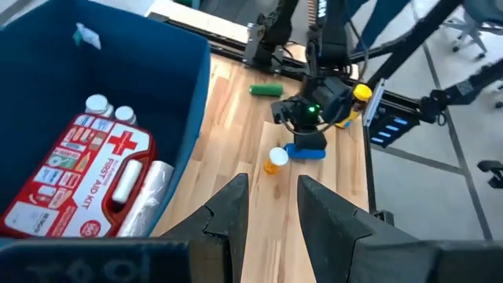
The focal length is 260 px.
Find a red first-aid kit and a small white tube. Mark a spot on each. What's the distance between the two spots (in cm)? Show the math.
Red first-aid kit: pixel (64, 207), depth ~ 41.3 cm
Small white tube: pixel (128, 179), depth ~ 46.5 cm
Difference across the image ~ 9.0 cm
Depth difference = 46.5 - 41.3 = 5.2 cm
Total distance = sqrt(difference across the image**2 + depth difference**2) = sqrt(9.0**2 + 5.2**2) = 10.4 cm
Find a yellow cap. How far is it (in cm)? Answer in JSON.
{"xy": [362, 91], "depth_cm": 70.7}
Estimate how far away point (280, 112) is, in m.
0.57
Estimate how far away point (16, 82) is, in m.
0.39
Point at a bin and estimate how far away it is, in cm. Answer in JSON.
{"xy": [147, 70], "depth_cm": 52.4}
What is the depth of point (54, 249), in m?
0.04
